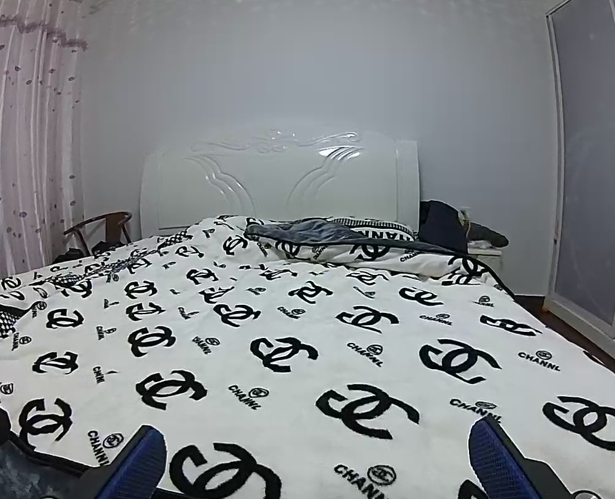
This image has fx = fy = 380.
(1) Determine whether the point at 596,152 or the point at 334,316 is closer to the camera.
Solution: point at 334,316
(2) Determine whether the point at 398,436 or the point at 574,201 is closer to the camera.
Solution: point at 398,436
(3) Determine whether the point at 47,211 or the point at 409,481 is closer to the camera.
Solution: point at 409,481
(4) How far apart, point to point, are the point at 574,201 and the point at 596,152 in feet?
Solution: 1.3
(5) Estimate depth: the point at 282,22. [feet]
Solution: 7.3
